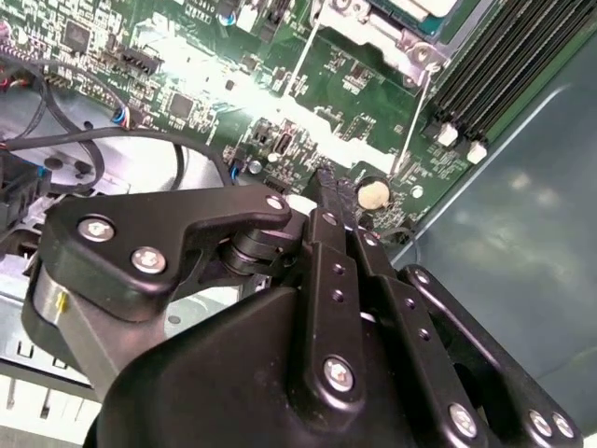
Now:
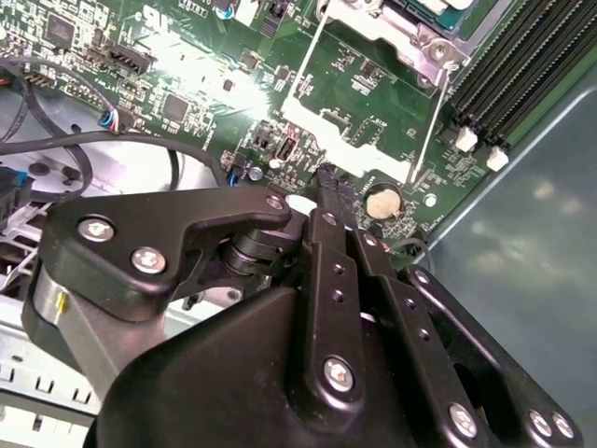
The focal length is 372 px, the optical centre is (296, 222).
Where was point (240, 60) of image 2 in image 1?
[241, 62]
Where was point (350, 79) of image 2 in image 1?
[341, 80]
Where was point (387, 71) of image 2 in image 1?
[375, 72]
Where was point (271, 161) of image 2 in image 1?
[270, 155]
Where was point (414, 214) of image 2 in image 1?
[403, 205]
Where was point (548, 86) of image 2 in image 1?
[522, 86]
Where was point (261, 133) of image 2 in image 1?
[260, 129]
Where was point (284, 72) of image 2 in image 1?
[281, 73]
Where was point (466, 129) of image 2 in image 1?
[448, 125]
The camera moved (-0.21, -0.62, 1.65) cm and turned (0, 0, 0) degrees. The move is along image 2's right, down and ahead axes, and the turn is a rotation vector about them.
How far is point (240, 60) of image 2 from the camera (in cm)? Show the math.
In image 1: (241, 62)
Lens distortion: small
With the camera's turn undone = (241, 62) rotated by (0, 0, 0) degrees = (241, 62)
Parallax in y = 62 − 60 = 2 px, too small to triangulate
Estimated depth ≈ 17.3 cm
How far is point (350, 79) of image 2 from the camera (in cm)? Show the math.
In image 1: (341, 80)
Lens distortion: small
With the camera's turn undone = (341, 80) rotated by (0, 0, 0) degrees = (341, 80)
Parallax in x = 341 − 350 = -9 px, too small to triangulate
Estimated depth ≈ 17.7 cm
